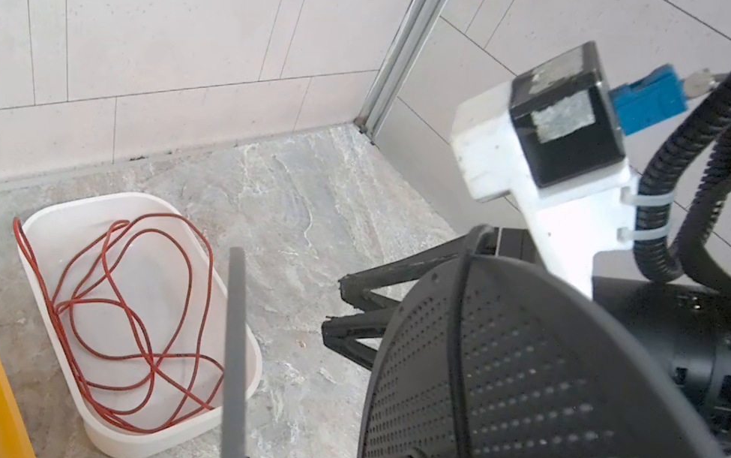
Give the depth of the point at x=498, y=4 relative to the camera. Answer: ~79.3 cm
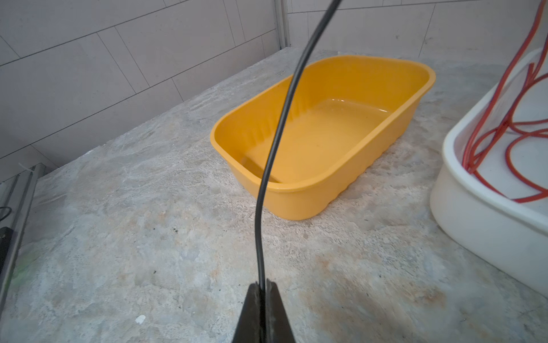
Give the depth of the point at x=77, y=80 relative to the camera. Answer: ~41.4 cm
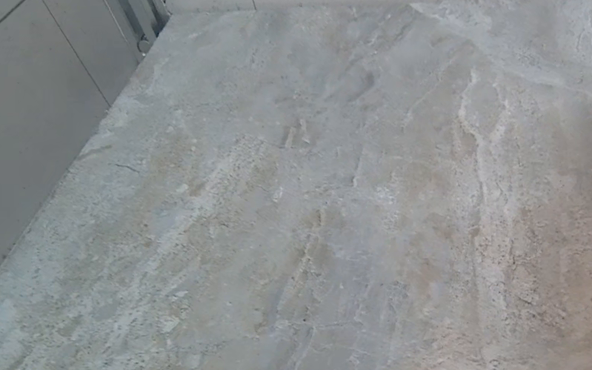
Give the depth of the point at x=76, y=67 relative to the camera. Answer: ~45.6 cm
